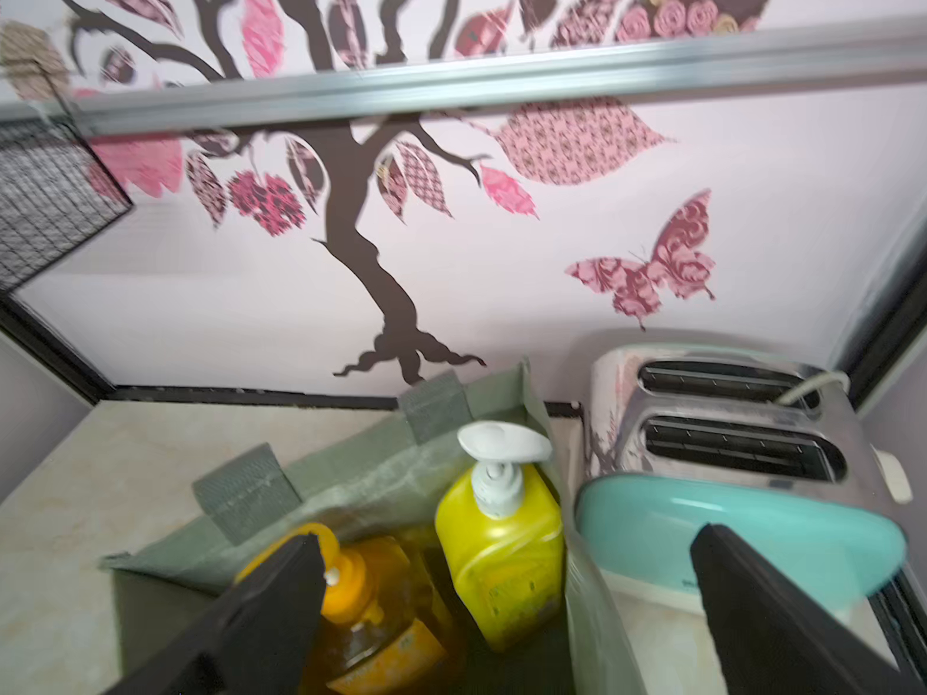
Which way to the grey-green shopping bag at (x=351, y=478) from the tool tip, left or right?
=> left
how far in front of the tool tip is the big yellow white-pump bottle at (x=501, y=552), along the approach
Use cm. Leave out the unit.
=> 11.7
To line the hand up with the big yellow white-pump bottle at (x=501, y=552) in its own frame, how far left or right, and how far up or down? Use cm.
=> left 0.7, down 16.2
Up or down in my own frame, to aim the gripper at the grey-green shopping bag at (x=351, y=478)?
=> down
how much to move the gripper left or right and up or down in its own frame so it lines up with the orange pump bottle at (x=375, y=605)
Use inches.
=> left 3.6, down 7.4
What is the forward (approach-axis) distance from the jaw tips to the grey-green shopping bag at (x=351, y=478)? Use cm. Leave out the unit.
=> 12.3
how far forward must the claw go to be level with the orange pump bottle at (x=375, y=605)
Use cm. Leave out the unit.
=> 9.8
